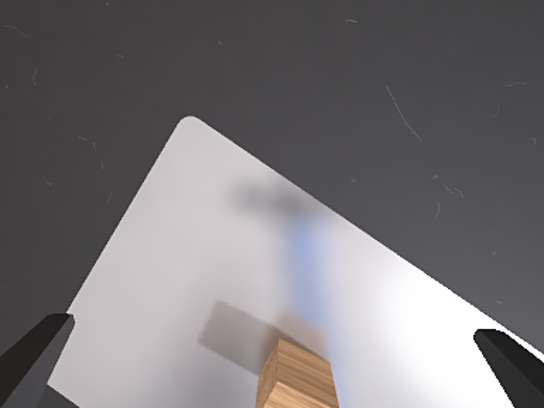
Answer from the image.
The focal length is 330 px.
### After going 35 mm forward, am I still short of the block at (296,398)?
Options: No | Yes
Yes

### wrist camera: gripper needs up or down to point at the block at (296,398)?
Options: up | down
down

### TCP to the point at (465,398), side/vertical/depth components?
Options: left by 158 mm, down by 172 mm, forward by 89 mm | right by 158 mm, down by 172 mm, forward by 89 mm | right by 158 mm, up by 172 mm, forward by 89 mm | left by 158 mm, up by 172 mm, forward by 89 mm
right by 158 mm, down by 172 mm, forward by 89 mm

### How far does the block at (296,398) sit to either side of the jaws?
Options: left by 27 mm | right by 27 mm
right by 27 mm

